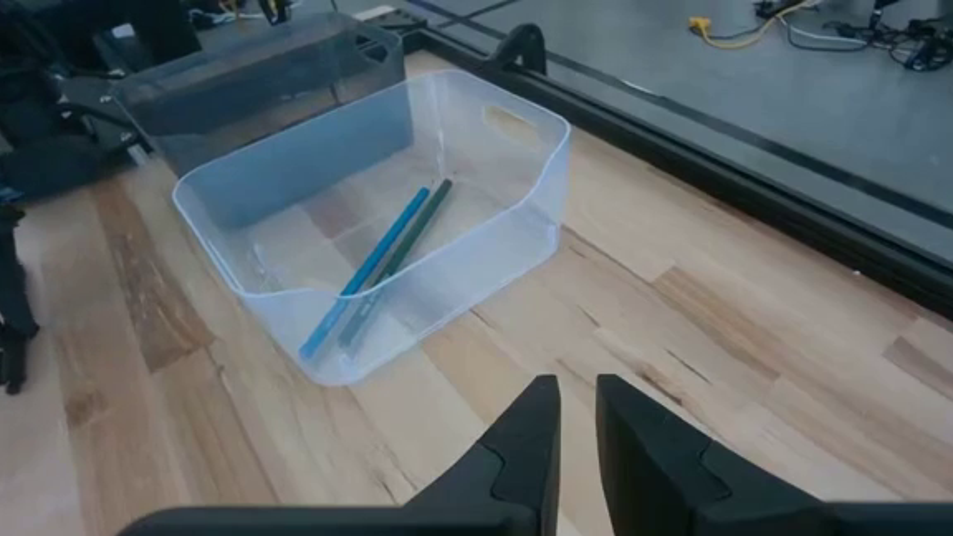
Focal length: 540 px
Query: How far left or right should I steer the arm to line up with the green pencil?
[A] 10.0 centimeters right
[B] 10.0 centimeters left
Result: [B] 10.0 centimeters left
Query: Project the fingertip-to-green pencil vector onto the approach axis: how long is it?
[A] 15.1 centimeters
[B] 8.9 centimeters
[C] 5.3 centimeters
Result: [A] 15.1 centimeters
